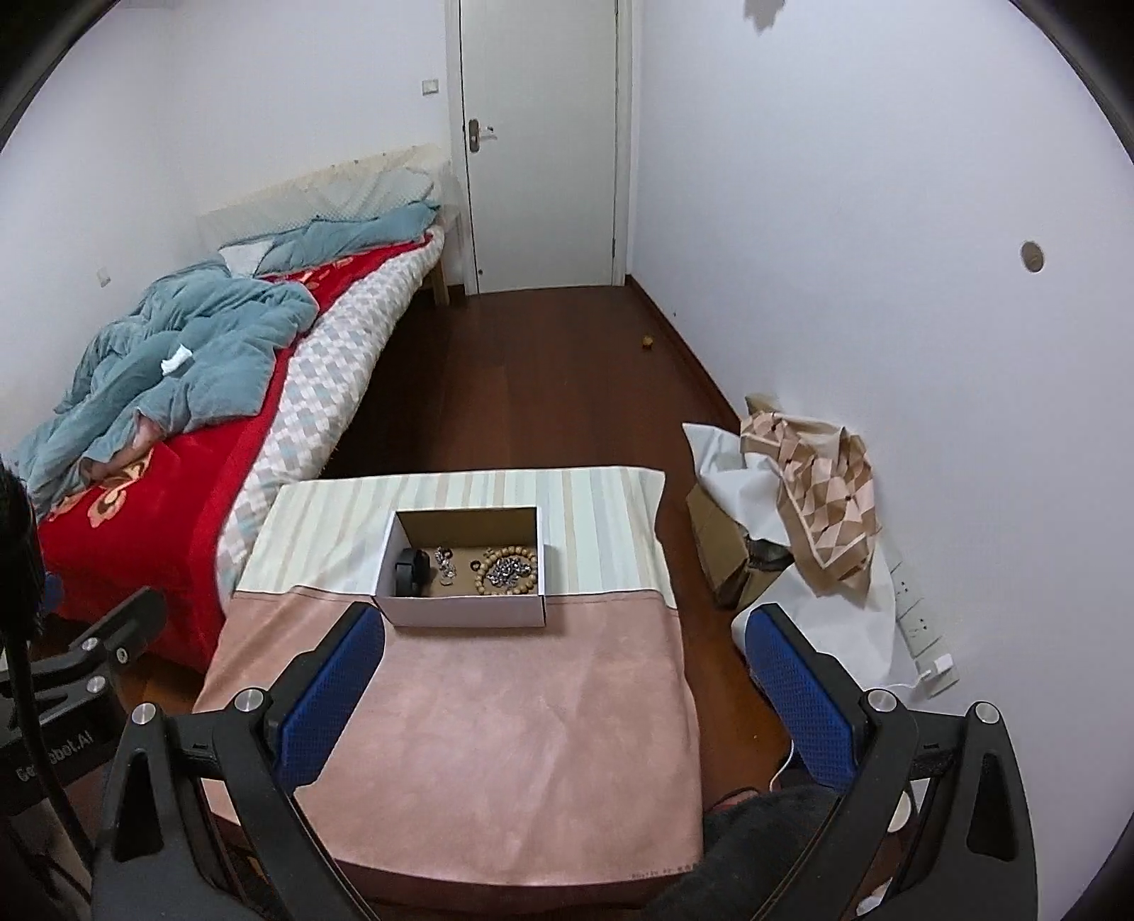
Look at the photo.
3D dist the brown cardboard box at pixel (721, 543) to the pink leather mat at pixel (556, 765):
0.661 m
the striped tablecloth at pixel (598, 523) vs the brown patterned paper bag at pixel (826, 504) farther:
The brown patterned paper bag
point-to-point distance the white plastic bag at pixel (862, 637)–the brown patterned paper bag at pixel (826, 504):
0.279 m
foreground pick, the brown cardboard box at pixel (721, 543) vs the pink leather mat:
The pink leather mat
